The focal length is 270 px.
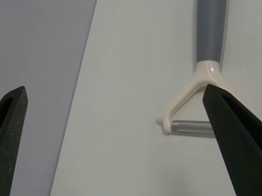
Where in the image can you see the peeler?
(208, 37)

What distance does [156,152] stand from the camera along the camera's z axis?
0.240m

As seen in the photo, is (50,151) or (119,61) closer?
(50,151)

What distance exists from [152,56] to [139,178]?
0.120m

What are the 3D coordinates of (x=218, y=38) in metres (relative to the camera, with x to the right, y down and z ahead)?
(0.072, -0.049, 0.236)

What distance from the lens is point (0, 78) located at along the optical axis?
0.728 feet

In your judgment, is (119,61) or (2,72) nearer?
(2,72)

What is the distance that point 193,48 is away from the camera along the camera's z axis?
259 mm

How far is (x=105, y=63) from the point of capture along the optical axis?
30.2cm

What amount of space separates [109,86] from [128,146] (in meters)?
0.070

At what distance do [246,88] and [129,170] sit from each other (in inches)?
4.73

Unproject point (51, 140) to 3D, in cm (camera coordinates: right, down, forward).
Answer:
(-8.4, 4.5, 27.4)

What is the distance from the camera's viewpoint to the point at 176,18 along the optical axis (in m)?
0.279

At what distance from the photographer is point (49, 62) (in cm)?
27.3

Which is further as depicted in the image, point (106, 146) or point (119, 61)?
point (119, 61)

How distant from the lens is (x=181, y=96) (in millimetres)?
243

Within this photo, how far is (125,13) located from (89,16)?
49 millimetres

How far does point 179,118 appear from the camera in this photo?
9.54 inches
